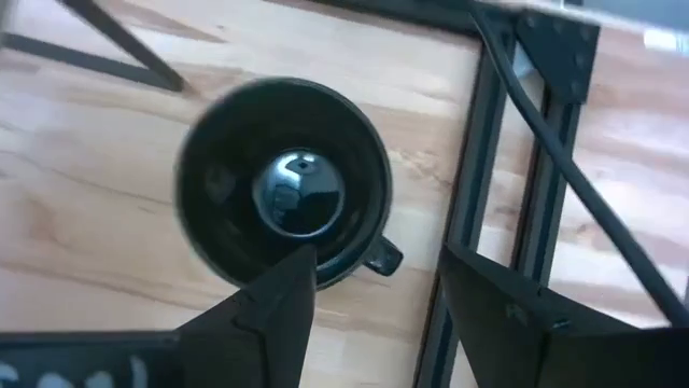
**Question:** Would moving the gripper 20 centimetres in its pointing direction leave it still before the dark frame rail near column 473, row 205?
**Answer:** Nope.

**Question:** The gripper needs to line up with the dark frame rail near column 473, row 205; what side-to-side move does that take, in centimeters? No need to be exact. Say it as you would aloud.
**Answer:** Right by eight centimetres.

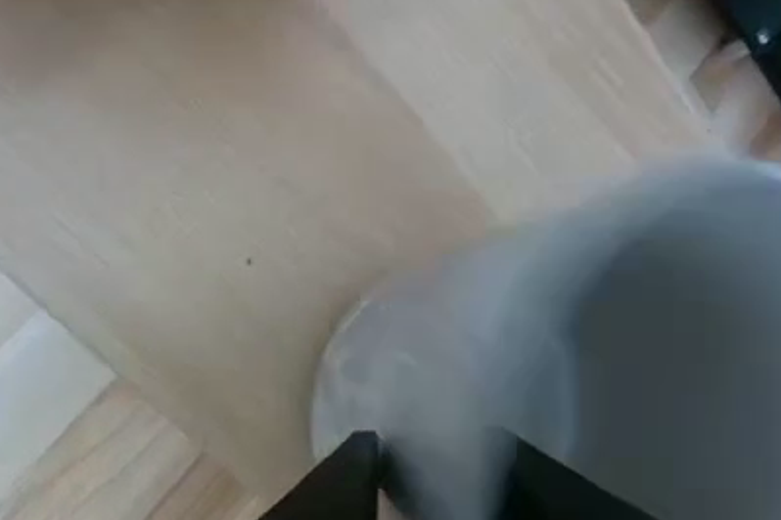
**Question:** Would moving the gripper 5.6 centimetres in its pointing direction leave it still before the mug near column 713, row 360?
**Answer:** Nope.

**Question:** The gripper needs to line up with the mug near column 713, row 360; what side-to-side move does that take, in centimeters? No need to be exact. Say it as you would aloud.
**Answer:** Right by seven centimetres.

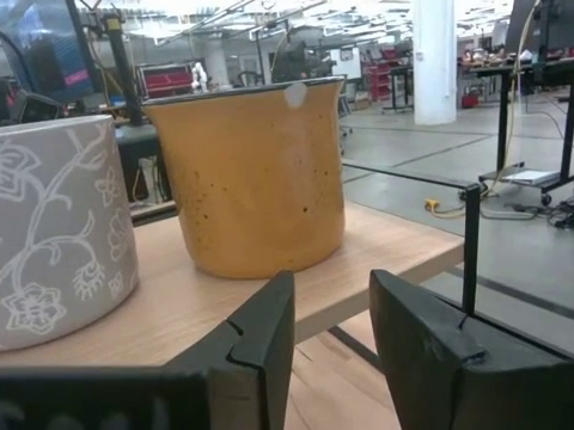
**Question:** Would moving the gripper 3.1 centimetres in its pointing direction leave it still before the grey mug near column 19, row 233?
**Answer:** Yep.

**Question:** The gripper needs to line up with the yellow-orange mug near column 257, row 179; what side-to-side move does that take, in centimeters? No need to be exact. Say it as you would aloud.
**Answer:** Left by three centimetres.

